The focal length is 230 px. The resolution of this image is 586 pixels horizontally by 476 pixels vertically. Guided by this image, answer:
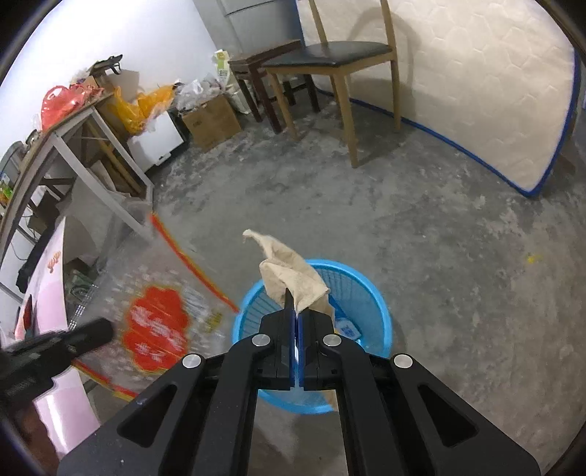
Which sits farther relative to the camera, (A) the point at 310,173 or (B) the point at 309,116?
(B) the point at 309,116

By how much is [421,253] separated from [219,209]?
73.7 cm

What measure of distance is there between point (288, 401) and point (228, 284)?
0.446m

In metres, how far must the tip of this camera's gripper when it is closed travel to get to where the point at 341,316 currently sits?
0.308

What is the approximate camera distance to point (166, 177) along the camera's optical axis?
3.926ft

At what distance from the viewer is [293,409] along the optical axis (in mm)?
246

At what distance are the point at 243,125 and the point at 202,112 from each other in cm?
31.0

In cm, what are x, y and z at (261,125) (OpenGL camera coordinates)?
(-22.0, 69.5, -121.6)

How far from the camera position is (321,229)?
68.3 centimetres

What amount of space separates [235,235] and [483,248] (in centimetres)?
80.3

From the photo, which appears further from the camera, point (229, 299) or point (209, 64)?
point (209, 64)

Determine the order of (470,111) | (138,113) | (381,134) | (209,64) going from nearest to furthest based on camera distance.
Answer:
(470,111), (381,134), (138,113), (209,64)

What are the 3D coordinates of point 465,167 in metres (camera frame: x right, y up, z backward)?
(0.655, 0.288, -0.673)

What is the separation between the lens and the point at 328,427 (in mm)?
372

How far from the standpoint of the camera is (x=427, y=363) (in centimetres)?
39.8

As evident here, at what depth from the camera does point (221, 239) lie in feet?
2.513

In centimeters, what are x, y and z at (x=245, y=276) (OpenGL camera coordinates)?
(-15.5, -10.3, -65.5)

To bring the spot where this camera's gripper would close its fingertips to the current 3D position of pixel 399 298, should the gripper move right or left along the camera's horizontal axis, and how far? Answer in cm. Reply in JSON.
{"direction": "right", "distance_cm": 24.9}

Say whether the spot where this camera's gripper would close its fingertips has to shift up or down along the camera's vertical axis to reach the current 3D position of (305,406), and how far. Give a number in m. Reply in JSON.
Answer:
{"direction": "down", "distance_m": 0.186}

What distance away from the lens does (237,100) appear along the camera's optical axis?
1.177m

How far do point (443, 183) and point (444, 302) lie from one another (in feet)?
1.412

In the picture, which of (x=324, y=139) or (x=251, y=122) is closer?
(x=324, y=139)

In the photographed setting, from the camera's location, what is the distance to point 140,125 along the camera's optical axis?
1123 mm

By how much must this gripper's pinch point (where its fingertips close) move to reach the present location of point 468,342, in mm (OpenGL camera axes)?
(406, -204, -257)

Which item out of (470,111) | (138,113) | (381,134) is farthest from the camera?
(138,113)

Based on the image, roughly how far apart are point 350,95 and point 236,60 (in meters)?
0.652

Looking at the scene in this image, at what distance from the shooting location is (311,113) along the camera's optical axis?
1145 mm
